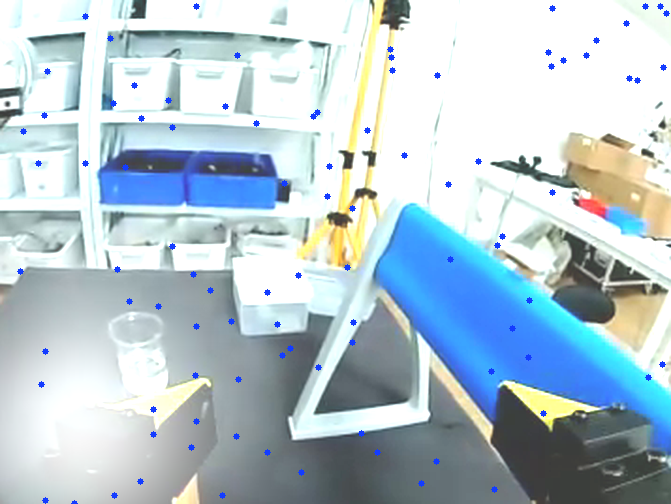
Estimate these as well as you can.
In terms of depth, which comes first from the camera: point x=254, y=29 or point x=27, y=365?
Point x=27, y=365
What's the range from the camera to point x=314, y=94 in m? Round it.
Approx. 2.1 m
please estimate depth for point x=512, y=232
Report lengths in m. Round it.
Approx. 3.0 m
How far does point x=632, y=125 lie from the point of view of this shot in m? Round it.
Approx. 3.0 m
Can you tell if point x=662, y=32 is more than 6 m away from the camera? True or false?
False
